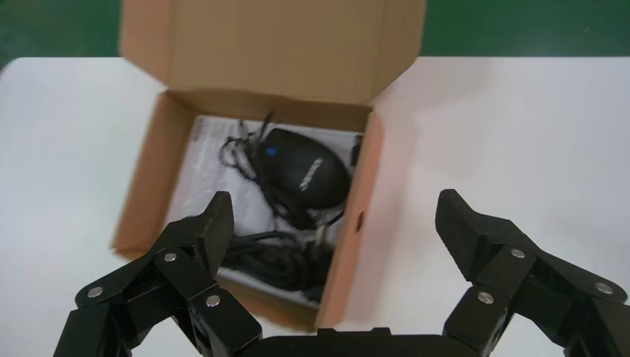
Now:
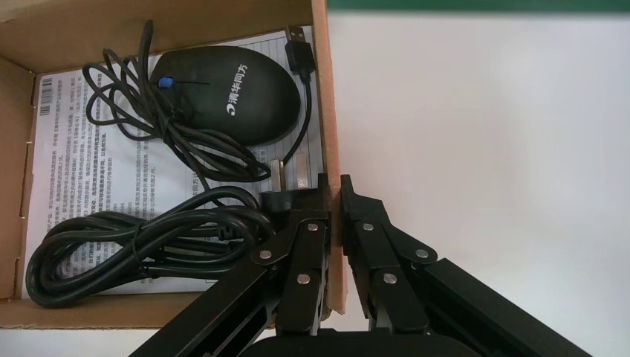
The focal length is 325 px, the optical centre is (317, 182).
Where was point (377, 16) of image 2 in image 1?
[419, 58]
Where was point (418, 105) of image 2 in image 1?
[476, 159]
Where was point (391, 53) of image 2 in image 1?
[439, 99]
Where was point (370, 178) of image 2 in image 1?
[420, 246]
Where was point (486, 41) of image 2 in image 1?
[556, 85]
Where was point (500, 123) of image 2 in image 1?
[584, 182]
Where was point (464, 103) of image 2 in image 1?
[535, 158]
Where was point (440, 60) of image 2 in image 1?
[500, 107]
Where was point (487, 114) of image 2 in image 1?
[566, 171]
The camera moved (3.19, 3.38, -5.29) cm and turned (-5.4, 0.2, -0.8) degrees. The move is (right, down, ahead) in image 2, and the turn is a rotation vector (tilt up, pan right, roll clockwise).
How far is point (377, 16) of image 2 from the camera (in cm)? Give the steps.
Match in image 1: (419, 58)
Lens distortion: small
Without the rotation = (419, 58) rotated by (5.4, -0.2, 0.8) degrees = (424, 23)
Parallax in x = 424 - 377 = 47 px
Pixels from centre = 424 - 317 = 107 px
Depth = (focal length * move right - pixels from centre * move ahead) / parallax = (325 * 3.19 - 107 * (-5.29)) / 47 = (1036.75 - (-566.03)) / 47 = 1602.78 / 47 = 34.1 cm
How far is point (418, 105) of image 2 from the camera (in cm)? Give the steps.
Match in image 1: (476, 159)
Lens distortion: small
Without the rotation = (476, 159) rotated by (5.4, -0.2, 0.8) degrees = (477, 130)
Parallax in x = 477 - 418 = 59 px
Pixels from centre = 477 - 317 = 160 px
Depth = (focal length * move right - pixels from centre * move ahead) / parallax = (325 * 3.19 - 160 * (-5.29)) / 59 = (1036.75 - (-846.4)) / 59 = 1883.15 / 59 = 31.9 cm
